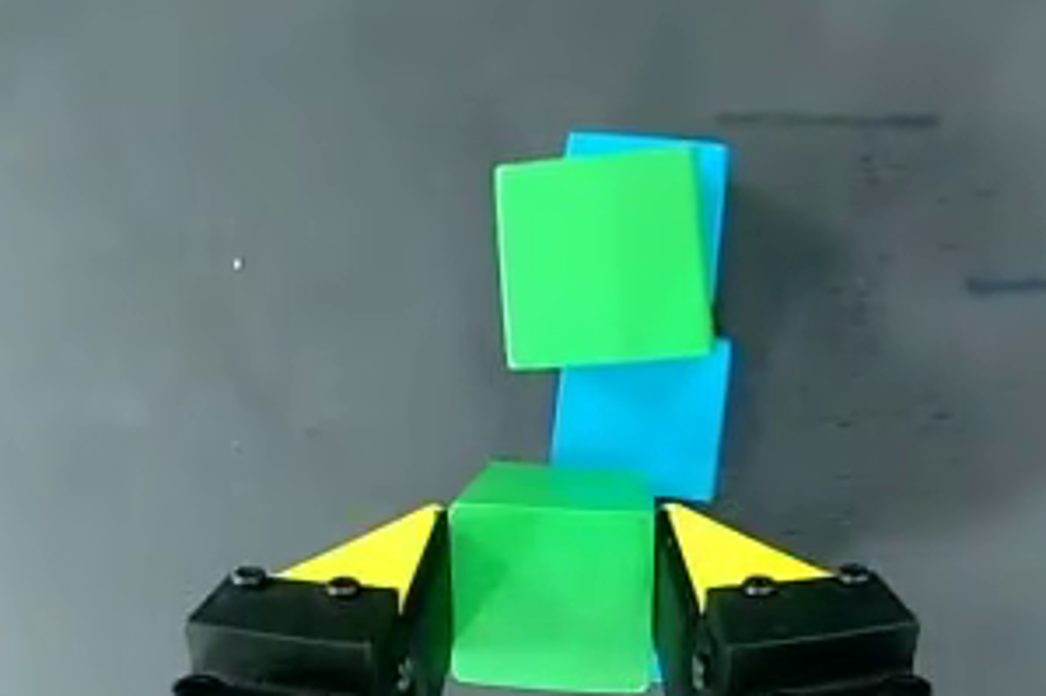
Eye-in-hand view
How wide must the gripper open to fit around the green cube seen at (599,236)? (in centimeters) Number only. Answer: 3
The green cube seen at (599,236) — depth? (in centimeters) Number only. Answer: 10
